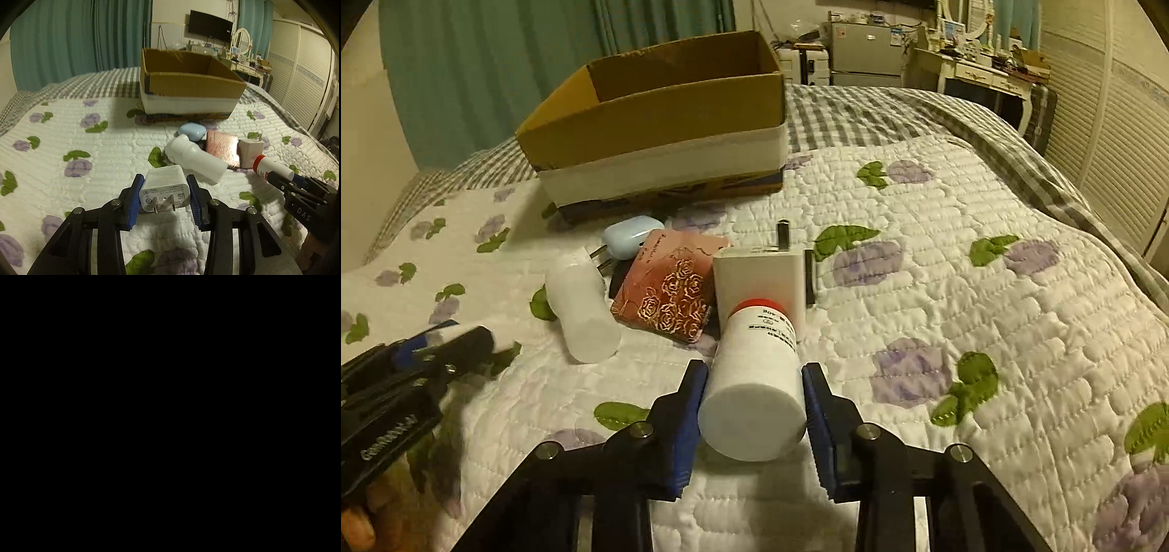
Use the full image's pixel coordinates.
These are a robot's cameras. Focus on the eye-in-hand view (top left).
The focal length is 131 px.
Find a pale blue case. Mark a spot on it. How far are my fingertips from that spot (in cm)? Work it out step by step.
Where the fingertips would meet: at (164, 178), depth ≈ 13.1 cm
Pale blue case: at (192, 132), depth ≈ 23.2 cm
Forward = object depth − fingertip depth = 23.2 − 13.1 = 10.1 cm
Right of the fingertips ≈ 5.0 cm
Down from the fingertips ≈ -5.6 cm
Straight-line distance = √(forward² + right² + down²) = √(10.1² + 5.0² + (-5.6)²) = 12.6 cm
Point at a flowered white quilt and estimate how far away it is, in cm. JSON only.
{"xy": [84, 148], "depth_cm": 19.7}
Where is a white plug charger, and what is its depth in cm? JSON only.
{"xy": [164, 187], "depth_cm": 9.0}
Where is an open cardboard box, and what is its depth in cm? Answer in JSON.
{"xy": [191, 84], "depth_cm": 19.5}
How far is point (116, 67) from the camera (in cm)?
178.2
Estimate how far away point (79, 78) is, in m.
0.39
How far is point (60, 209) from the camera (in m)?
0.11
